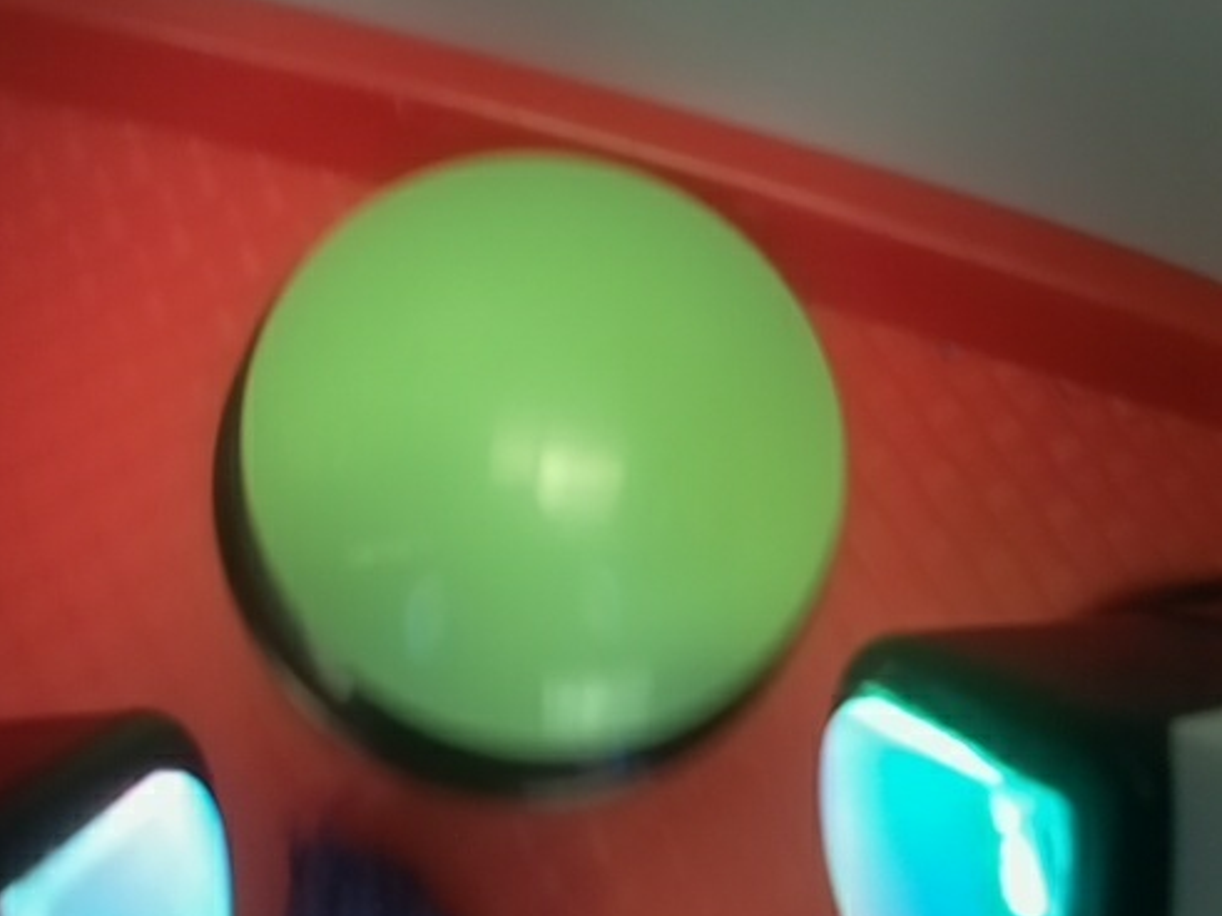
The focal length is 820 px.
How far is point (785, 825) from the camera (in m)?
0.117
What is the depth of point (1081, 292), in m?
0.129
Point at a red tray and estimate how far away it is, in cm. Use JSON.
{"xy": [60, 170], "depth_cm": 13.2}
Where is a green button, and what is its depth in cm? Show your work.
Pixel: (541, 429)
Edges: (531, 154), (554, 758)
Span in pixels = sqrt((554 - 531)^2 + (758 - 154)^2) = 604 px
Physical span: about 7.2 cm
Distance from the camera = focal length * physical span / span in pixels = 820 * 7.2 / 604 = 9.8 cm
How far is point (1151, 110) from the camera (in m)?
0.113
